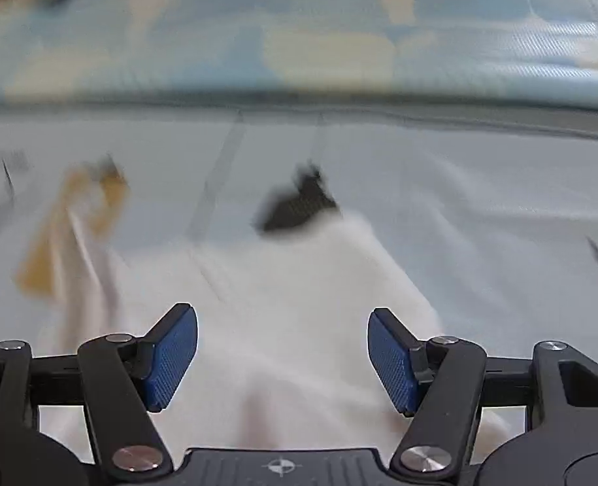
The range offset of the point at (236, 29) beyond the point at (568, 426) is 41 centimetres.
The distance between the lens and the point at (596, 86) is 36 centimetres.
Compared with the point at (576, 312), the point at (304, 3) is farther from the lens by 23 centimetres.
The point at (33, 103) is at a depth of 46 centimetres.
